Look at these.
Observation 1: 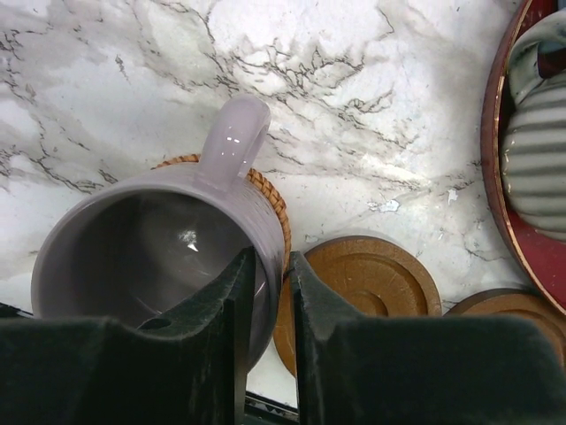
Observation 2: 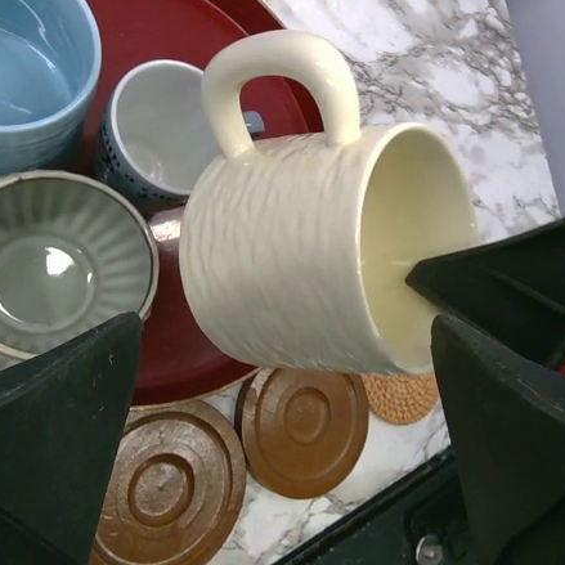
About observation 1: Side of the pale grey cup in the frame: right.
